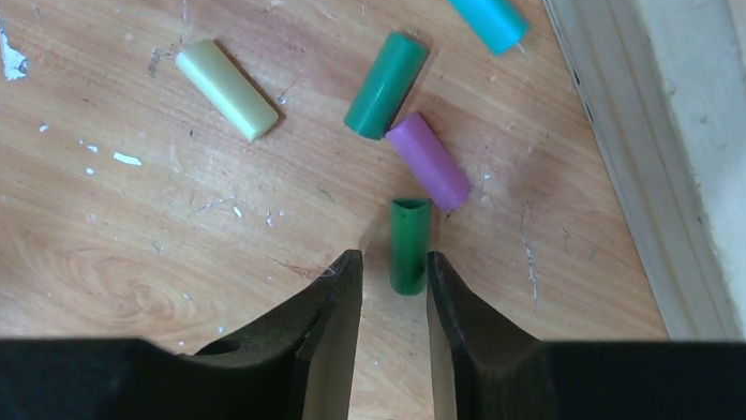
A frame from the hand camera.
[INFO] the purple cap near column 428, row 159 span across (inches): 0.5
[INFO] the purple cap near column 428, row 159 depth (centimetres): 13.7
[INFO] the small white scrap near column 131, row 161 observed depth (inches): 5.8
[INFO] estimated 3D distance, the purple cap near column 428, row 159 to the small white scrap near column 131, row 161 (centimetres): 9.5
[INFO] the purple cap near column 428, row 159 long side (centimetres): 3.0
